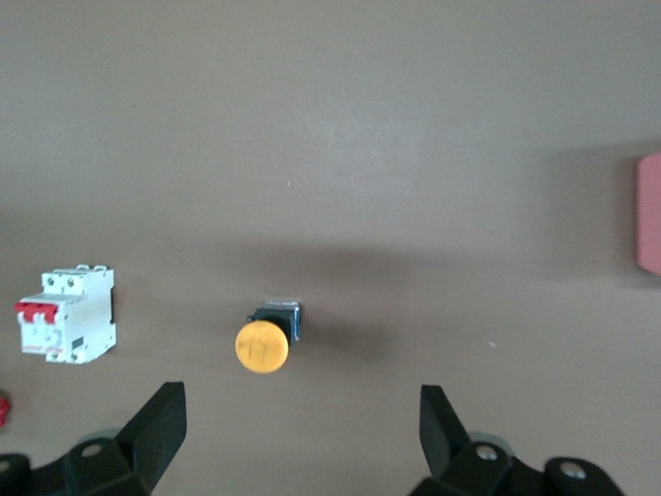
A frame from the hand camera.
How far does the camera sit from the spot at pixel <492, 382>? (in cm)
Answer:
36 cm
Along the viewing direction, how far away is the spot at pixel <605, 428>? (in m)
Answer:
0.36 m
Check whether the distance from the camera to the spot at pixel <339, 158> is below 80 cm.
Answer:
Yes
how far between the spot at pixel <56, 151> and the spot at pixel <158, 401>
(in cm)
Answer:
33 cm
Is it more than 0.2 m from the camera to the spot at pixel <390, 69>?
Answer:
Yes
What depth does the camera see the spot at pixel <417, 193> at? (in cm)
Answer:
34 cm
